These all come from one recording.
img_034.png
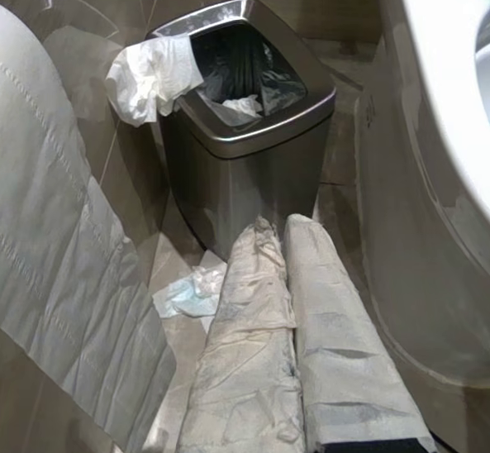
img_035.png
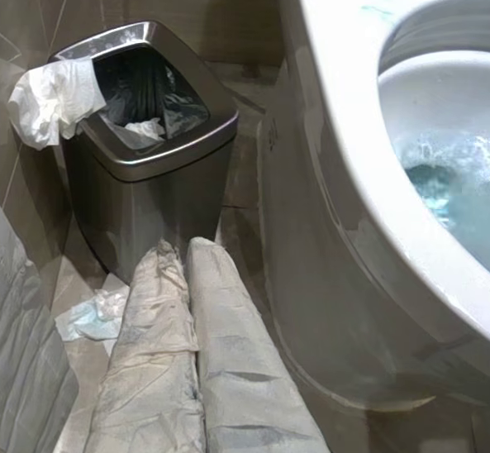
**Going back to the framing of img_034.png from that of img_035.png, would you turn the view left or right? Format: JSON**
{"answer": "left"}

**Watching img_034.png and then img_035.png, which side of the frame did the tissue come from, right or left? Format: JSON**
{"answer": "right"}

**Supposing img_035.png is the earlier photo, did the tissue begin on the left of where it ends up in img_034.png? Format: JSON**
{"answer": "yes"}

